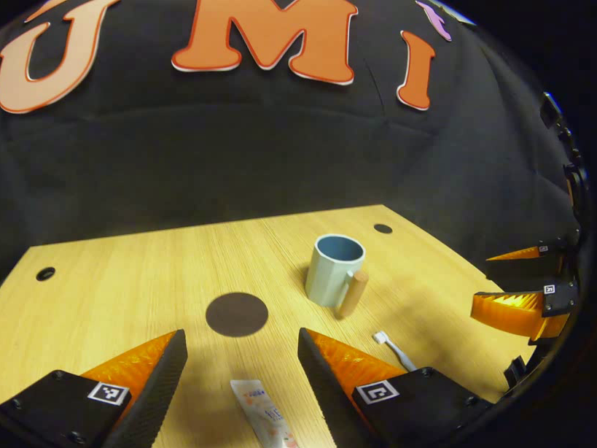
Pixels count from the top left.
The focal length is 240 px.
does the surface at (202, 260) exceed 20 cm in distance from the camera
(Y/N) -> Y.
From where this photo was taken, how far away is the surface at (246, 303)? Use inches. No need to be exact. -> Around 11 in.
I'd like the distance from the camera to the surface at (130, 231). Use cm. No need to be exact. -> Around 39 cm.
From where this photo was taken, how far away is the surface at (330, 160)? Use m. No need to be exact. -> Around 0.49 m.
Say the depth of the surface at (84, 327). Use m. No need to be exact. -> Around 0.17 m.
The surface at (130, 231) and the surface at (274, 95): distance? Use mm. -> Around 418 mm.
